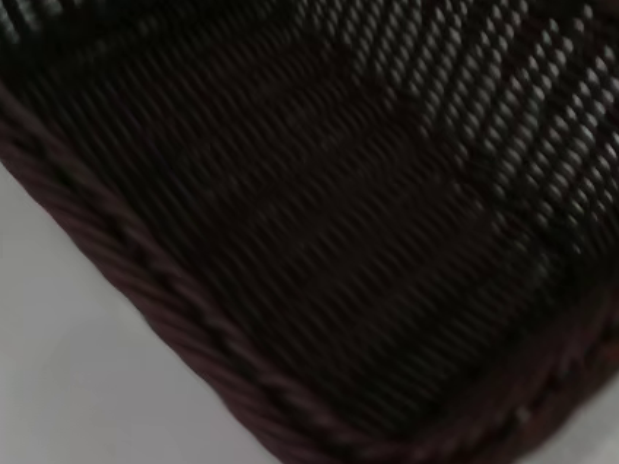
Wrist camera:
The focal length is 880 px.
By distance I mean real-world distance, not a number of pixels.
Going straight from the point at (57, 353) to the point at (199, 223) covers 3 inches.
Along the camera's viewing axis, the point at (57, 353) is 14 inches out.
The depth of the point at (27, 368) is 14 inches.
A string stretched from the point at (549, 460) to the point at (27, 368) would measure 8 inches.
